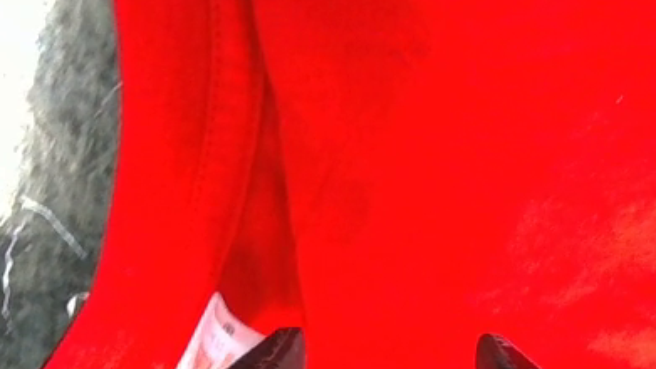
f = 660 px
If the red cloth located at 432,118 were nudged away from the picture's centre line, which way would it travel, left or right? Right.
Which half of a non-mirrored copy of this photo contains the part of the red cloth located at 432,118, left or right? Right.
